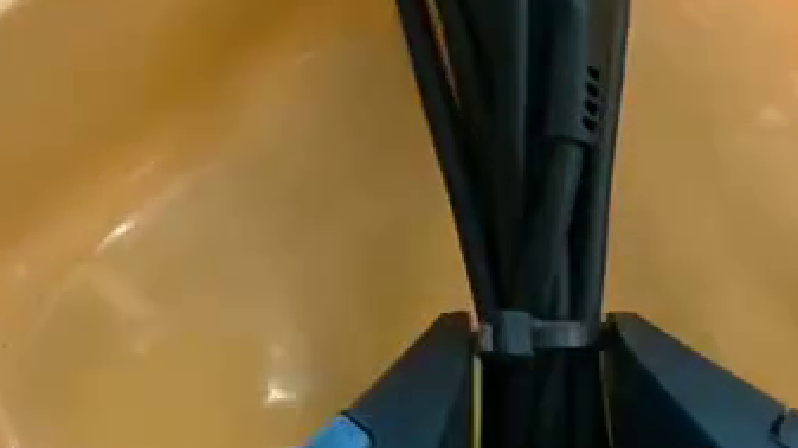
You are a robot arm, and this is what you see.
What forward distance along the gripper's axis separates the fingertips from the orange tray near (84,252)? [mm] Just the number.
25
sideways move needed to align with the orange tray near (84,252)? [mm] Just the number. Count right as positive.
-78
